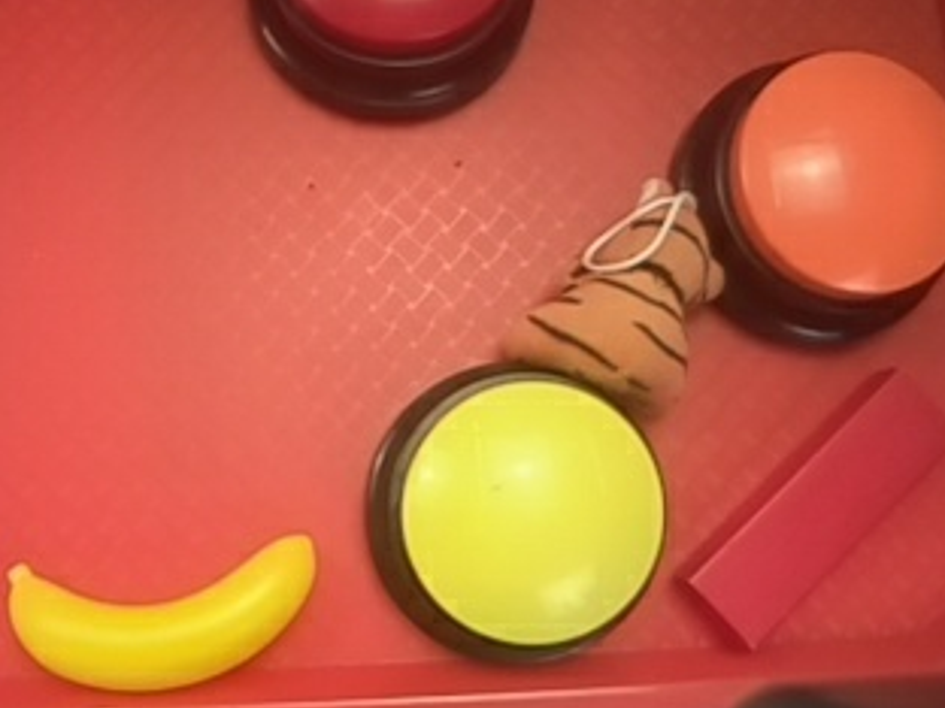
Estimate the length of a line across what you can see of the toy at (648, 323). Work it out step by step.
Real span ≈ 4.0 cm
Opposite edges: (579, 259), (686, 358)
Span in pixels = √((686 − 579)² + (358 − 259)²) = 146 px
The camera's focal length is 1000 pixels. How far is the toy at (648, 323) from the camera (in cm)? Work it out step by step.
Depth = focal length × real span ÷ span in pixels = 1000 × 4.0 ÷ 146 = 27.4 cm
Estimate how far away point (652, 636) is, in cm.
29.5
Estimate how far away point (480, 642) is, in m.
0.28
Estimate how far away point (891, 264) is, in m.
0.27
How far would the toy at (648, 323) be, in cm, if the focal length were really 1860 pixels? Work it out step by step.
Depth = focal length × real span ÷ span in pixels = 1860 × 4.0 ÷ 146 = 51.0 cm
